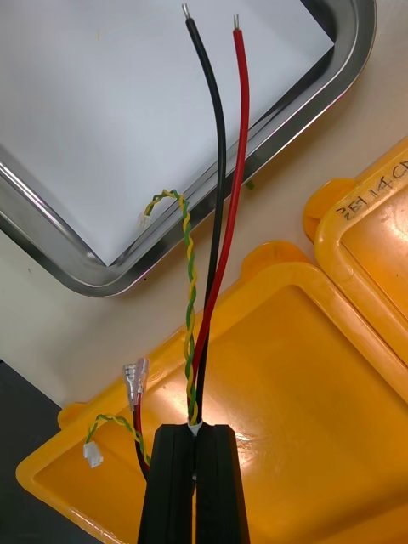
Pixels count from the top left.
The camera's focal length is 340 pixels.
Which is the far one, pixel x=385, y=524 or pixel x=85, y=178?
pixel x=385, y=524
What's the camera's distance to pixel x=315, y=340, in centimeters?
~28.1 cm
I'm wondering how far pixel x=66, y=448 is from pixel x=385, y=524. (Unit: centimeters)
~33.7 cm
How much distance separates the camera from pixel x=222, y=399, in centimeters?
~31.4 cm
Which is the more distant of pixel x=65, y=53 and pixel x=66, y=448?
pixel x=66, y=448
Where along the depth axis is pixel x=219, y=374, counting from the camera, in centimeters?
~30.3 cm
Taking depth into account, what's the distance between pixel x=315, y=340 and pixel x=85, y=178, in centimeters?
~22.4 cm
